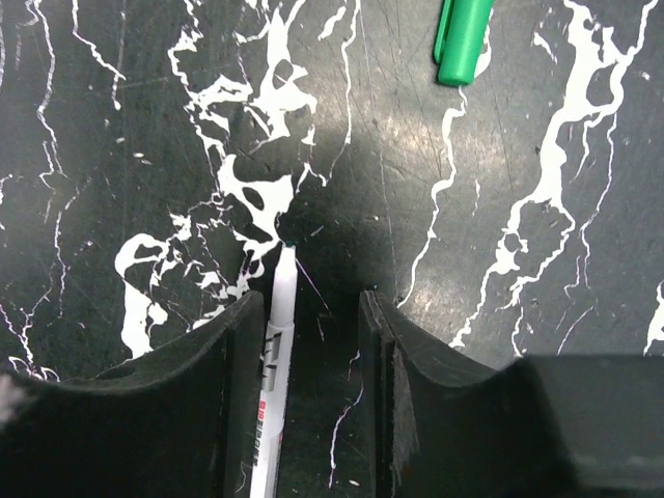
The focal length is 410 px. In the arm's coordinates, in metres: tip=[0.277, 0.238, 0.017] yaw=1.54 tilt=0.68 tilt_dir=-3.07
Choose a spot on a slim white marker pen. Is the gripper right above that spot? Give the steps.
Slim white marker pen: at (280, 332)
Going straight down, the gripper lands at: (311, 295)
Error right in the image: about -0.011 m
Error up in the image: about -0.012 m
Image right, in the arm's axes = (cos(yaw), sin(yaw)) = (cos(1.54), sin(1.54)) = (0.031, 1.000)
Image up, in the arm's axes = (-sin(yaw), cos(yaw)) = (-1.000, 0.031)
Move = error right * image right + error up * image up = -0.011 * (0.031, 1.000) + (-0.012) * (-1.000, 0.031) = (0.012, -0.011) m
Goal = tip + move = (0.277, 0.238) + (0.012, -0.011) = (0.289, 0.227) m
Length of the move = sqrt(0.012^2 + (-0.011)^2) = 0.016 m
Lined up (within 0.02 m)? 0.016 < 0.02, so yes
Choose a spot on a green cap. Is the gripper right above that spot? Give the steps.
Green cap: at (464, 18)
Going straight down, the gripper lands at: (311, 295)
Error right in the image: about 0.047 m
Error up in the image: about 0.092 m
Image right, in the arm's axes = (cos(yaw), sin(yaw)) = (cos(1.54), sin(1.54)) = (0.031, 1.000)
Image up, in the arm's axes = (-sin(yaw), cos(yaw)) = (-1.000, 0.031)
Move = error right * image right + error up * image up = 0.047 * (0.031, 1.000) + 0.092 * (-1.000, 0.031) = (-0.091, 0.050) m
Goal = tip + move = (0.277, 0.238) + (-0.091, 0.050) = (0.186, 0.288) m
Length of the move = sqrt((-0.091)^2 + 0.050^2) = 0.104 m
Lined up (within 0.02 m)? 0.104 >= 0.02, so no
